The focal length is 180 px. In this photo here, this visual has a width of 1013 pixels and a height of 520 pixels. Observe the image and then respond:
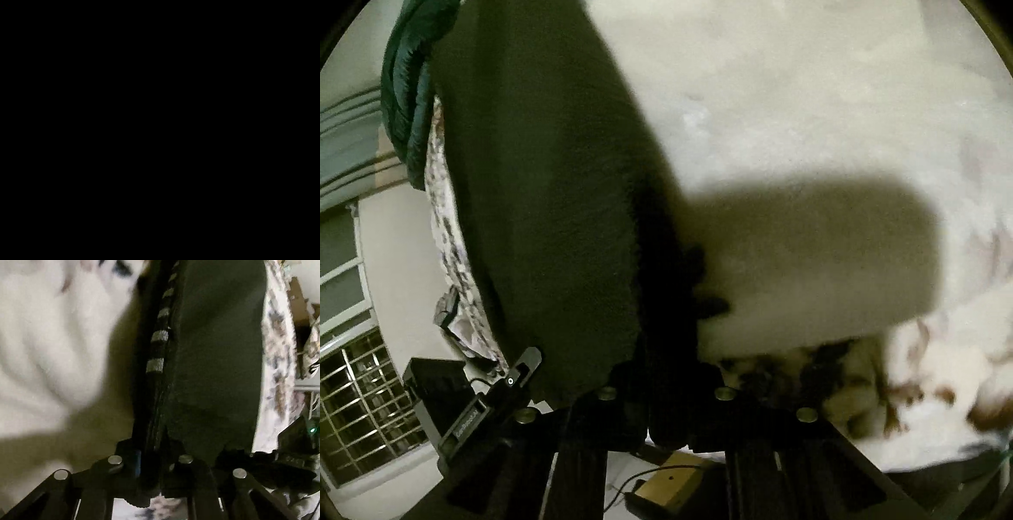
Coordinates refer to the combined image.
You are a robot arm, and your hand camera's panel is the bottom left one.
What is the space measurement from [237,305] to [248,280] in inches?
3.59

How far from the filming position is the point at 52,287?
83 millimetres

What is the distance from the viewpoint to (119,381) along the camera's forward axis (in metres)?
0.126

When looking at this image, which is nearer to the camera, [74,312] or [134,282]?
[74,312]

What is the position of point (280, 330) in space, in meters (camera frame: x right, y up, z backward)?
(0.370, 0.174, -0.422)

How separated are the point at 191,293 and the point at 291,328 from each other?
2.392 ft

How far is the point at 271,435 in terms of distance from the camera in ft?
1.222

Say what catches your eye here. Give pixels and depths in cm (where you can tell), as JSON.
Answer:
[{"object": "white floral cover", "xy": [31, 322], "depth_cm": 8.2}, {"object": "dark green garment", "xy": [217, 334], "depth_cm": 18.2}, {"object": "green light", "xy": [313, 430]}]

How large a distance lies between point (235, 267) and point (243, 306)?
73 mm

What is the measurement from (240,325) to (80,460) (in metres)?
0.243

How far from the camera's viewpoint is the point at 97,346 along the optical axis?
0.365 feet

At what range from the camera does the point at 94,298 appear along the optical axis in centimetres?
10.3

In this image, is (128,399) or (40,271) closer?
(40,271)

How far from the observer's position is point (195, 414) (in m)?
0.173

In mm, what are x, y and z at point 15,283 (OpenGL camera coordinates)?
(-91, 67, -68)

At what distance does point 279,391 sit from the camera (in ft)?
1.293

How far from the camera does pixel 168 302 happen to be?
12.0 cm

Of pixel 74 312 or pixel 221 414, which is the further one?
pixel 221 414
